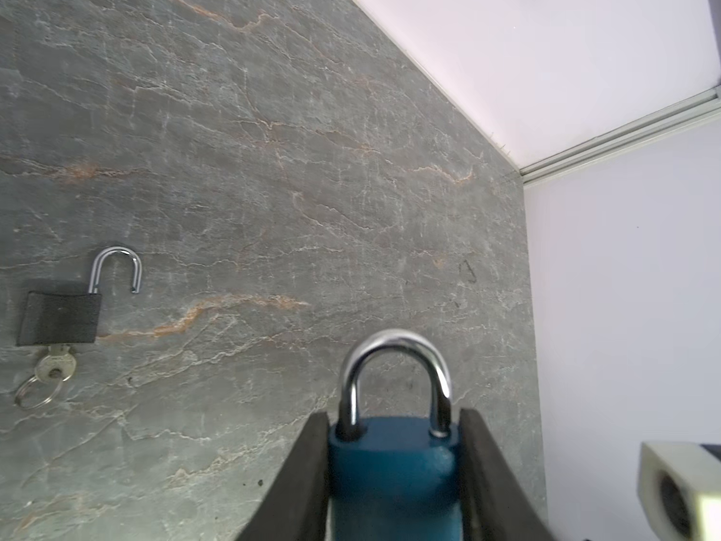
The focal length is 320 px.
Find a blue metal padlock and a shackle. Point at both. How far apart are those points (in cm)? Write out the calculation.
Blue metal padlock: pixel (392, 455), depth ≈ 7.8 cm
Shackle: pixel (392, 340), depth ≈ 8.7 cm
Offset in the image plane ≈ 2.4 cm
Depth offset = 8.7 - 7.8 = 0.9 cm
Total distance = √(offset in the image plane² + depth offset²) = √(2.4² + 0.9²) = 2.6 cm
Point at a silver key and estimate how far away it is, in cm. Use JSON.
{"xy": [56, 366], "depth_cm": 18.5}
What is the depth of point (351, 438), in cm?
8.4
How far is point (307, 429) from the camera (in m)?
0.084
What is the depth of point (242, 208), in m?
0.286
